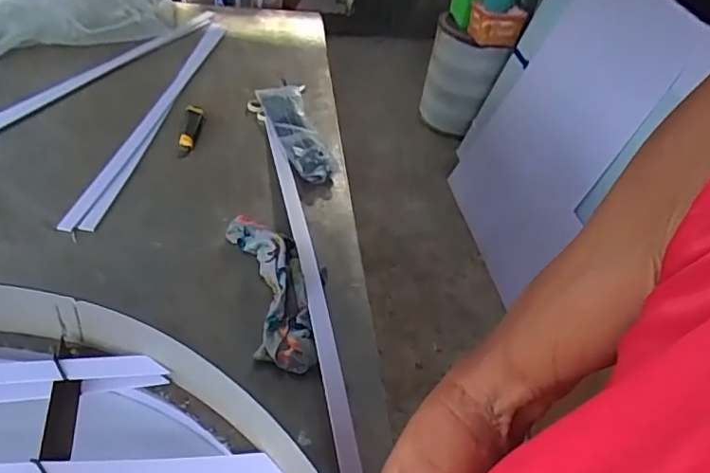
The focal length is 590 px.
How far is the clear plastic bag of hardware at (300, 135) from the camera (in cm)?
121.4
